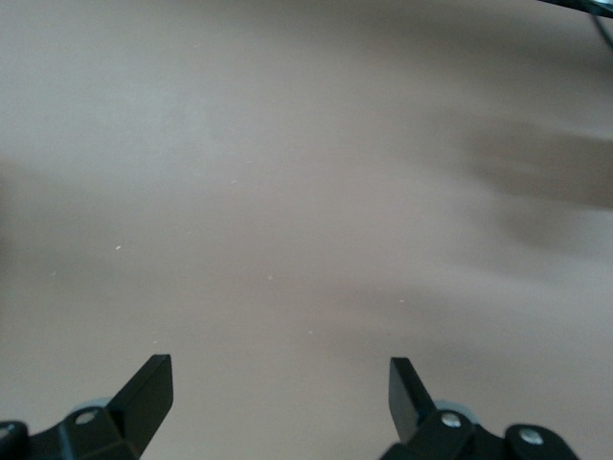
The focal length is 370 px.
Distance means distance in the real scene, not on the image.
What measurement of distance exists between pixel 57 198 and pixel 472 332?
0.627 meters

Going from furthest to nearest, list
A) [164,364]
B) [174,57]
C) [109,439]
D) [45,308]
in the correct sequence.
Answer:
[45,308]
[174,57]
[164,364]
[109,439]

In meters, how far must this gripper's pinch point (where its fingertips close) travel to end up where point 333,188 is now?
0.377

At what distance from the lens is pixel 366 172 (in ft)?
1.691

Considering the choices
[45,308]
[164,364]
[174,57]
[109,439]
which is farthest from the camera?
[45,308]

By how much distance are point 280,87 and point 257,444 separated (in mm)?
524

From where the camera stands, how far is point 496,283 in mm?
528

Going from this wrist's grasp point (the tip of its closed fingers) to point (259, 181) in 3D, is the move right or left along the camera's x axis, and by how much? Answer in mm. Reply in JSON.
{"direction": "left", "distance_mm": 59}

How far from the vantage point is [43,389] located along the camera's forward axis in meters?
0.554

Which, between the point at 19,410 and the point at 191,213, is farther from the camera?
the point at 19,410

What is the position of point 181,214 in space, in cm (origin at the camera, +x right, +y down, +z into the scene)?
(-18.0, -2.5, 52.4)

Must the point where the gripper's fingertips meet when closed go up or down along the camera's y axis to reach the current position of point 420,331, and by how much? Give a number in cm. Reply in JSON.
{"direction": "down", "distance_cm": 8.5}

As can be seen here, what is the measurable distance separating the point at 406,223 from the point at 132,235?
39.0 cm

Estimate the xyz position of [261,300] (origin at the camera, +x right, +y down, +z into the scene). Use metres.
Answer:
(-0.069, 0.099, 0.535)

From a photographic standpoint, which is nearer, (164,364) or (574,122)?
(164,364)

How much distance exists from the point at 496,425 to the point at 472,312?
18.0cm

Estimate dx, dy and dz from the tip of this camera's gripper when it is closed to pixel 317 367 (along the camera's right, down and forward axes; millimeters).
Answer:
(23, 140, 381)

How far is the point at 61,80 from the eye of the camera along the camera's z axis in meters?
0.508

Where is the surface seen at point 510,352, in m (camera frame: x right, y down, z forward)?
(0.294, 0.177, 0.538)

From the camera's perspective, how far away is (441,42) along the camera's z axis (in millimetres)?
497

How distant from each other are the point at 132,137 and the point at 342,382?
463 millimetres

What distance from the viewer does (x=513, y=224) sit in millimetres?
519

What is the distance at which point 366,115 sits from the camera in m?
0.508

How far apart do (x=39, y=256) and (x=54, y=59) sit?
0.909 feet

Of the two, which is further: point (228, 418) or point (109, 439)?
point (228, 418)

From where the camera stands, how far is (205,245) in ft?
1.733

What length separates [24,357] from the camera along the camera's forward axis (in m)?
0.549
